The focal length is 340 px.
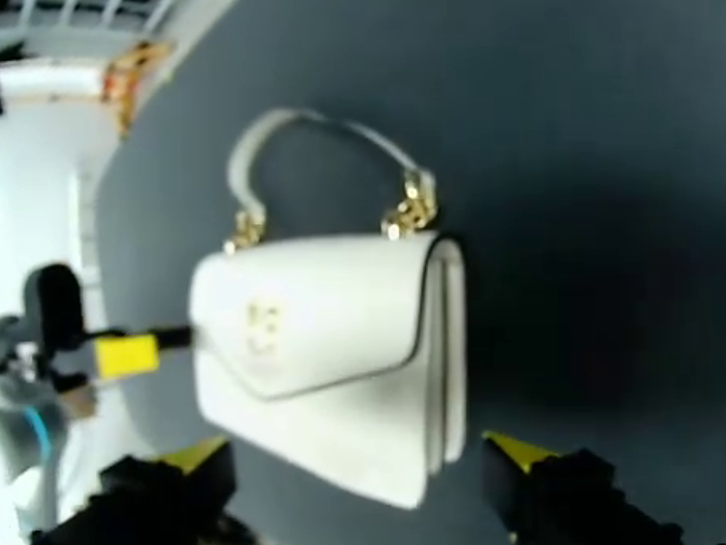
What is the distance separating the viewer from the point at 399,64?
0.187m

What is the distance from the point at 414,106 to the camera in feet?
0.607

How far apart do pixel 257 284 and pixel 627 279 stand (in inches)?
7.72

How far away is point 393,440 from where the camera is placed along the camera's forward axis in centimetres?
14.1

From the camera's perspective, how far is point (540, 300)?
6.03 inches

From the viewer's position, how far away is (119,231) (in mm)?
548

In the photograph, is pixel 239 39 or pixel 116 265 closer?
pixel 239 39

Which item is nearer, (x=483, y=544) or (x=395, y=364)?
(x=395, y=364)

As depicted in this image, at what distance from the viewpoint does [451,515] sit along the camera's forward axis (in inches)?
7.31

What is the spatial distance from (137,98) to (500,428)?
3555mm

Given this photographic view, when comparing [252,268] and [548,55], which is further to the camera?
[252,268]

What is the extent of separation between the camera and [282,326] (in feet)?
0.576

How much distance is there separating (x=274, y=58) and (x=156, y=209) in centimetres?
28.1

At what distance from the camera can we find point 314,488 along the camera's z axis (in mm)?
265

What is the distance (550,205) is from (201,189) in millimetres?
322

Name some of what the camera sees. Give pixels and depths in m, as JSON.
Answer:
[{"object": "bag", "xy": [324, 342], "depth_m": 0.158}]

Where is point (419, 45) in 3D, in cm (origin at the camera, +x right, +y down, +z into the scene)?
(3.5, -14.3, 17.8)

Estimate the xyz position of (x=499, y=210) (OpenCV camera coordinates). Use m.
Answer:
(0.069, -0.033, 0.163)
